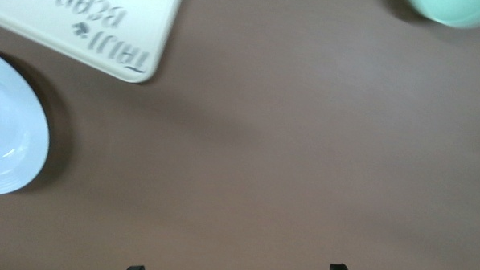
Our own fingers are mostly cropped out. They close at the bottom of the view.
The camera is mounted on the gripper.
Seen from the wrist camera, the plate at (24, 126) sits off the gripper axis vertically, at 7.0 cm up.
Aligning the TCP with the plate at (24, 126) requires a shift to the left.
To be level with the plate at (24, 126), the gripper must still advance 29.1 cm.
